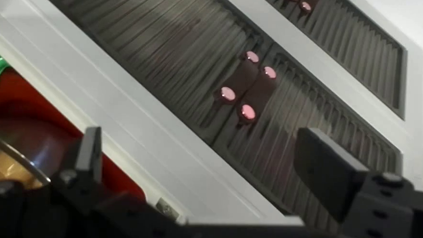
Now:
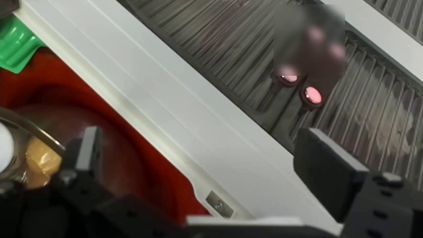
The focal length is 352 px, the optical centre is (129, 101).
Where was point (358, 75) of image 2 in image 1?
[288, 91]
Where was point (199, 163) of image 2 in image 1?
[150, 173]
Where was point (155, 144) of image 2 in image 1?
[112, 157]
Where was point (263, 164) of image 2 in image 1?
[204, 173]
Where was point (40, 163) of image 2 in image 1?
[7, 175]
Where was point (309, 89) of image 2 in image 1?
[245, 107]
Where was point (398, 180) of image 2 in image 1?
on the gripper
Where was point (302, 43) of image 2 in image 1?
[241, 64]
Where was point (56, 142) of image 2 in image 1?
[22, 155]
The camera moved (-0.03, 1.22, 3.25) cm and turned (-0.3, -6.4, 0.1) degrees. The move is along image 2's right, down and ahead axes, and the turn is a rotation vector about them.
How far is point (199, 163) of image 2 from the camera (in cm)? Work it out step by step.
Same point in image 1: (150, 173)
Lens distortion: small
Corrected for the turn = (150, 173) rotated by (0.3, 6.4, -0.1) degrees = (190, 172)
Shift in x = 190 - 199 = -9 px, too small to triangulate
Estimated depth ≈ 21.7 cm
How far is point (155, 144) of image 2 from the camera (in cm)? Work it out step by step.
Same point in image 1: (112, 157)
Lens distortion: small
Corrected for the turn = (112, 157) rotated by (0.3, 6.4, -0.1) degrees = (151, 155)
Shift in y = 155 - 144 = 11 px
Pixels from centre = 155 - 101 = 54 px
Depth = (focal length · move down - pixels from centre · move ahead) / shift = (352 · 1.22 - 54 · 3.25) / 11 = (429.44 - 175.5) / 11 = 253.94 / 11 = 23.1 cm
